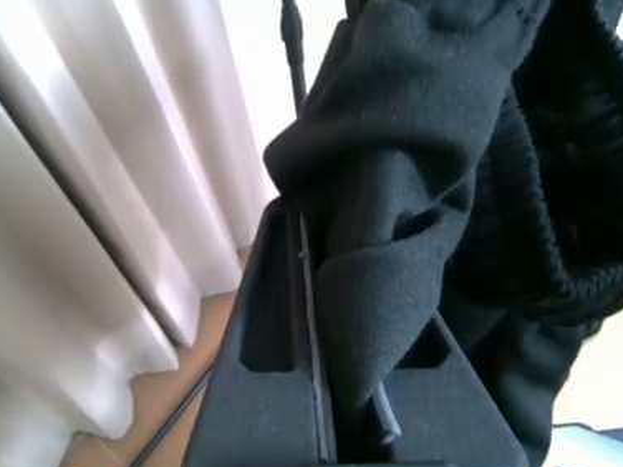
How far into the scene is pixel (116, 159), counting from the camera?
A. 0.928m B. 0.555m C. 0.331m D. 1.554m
A.
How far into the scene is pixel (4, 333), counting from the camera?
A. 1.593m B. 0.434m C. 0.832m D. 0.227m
C.
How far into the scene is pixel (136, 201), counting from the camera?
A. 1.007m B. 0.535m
A.
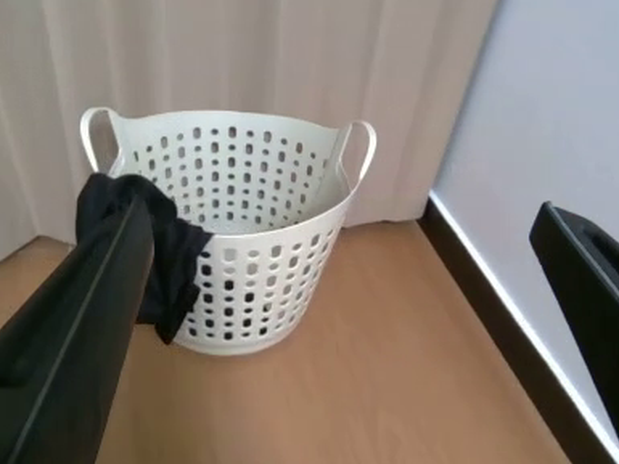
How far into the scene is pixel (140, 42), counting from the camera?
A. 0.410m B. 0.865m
B.
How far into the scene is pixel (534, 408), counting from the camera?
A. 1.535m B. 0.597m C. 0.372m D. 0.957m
D.
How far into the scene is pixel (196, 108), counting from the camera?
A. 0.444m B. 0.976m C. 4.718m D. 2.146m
B.
